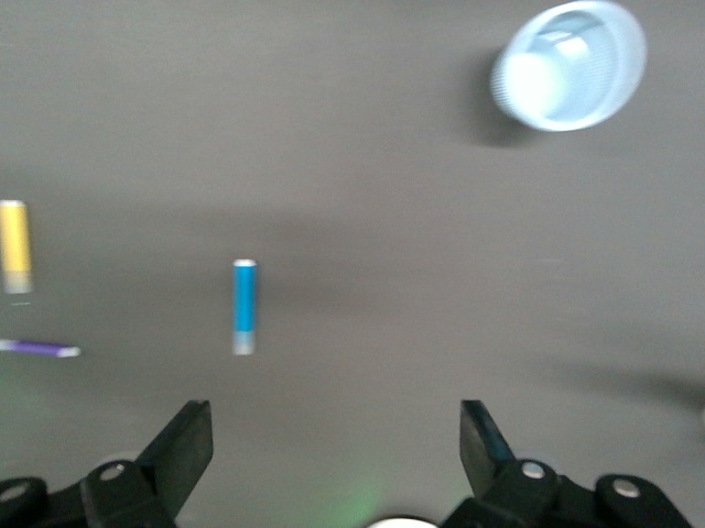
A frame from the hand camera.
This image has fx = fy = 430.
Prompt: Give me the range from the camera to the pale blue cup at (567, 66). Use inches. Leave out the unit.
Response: 16

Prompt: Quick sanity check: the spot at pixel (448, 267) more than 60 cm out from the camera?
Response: No

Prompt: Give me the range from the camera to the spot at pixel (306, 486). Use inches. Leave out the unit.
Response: 25

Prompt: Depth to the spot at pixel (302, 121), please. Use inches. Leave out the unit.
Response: 18

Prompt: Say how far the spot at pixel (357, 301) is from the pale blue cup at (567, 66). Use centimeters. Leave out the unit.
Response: 33

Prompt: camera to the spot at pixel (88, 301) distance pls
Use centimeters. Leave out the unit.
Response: 57

